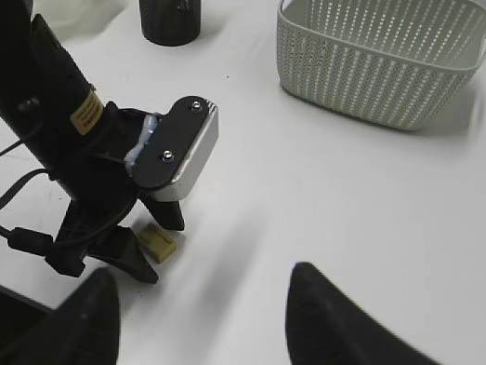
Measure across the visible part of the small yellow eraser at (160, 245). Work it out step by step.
Physical size ≈ 3.3 cm
Edge pixels: (143, 229), (170, 255)
Size in pixels = √((170 - 143)² + (255 - 229)²) = 37 px
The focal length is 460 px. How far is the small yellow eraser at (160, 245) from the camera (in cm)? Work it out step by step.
Depth = focal length × physical size / size in pixels = 460 × 3.3 / 37 = 41.0 cm
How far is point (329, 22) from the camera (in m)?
0.555
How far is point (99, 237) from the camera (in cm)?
32.0
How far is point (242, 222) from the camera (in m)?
0.409
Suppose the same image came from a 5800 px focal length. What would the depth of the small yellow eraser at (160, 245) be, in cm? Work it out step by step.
Depth = focal length × physical size / size in pixels = 5800 × 3.3 / 37 = 517.3 cm
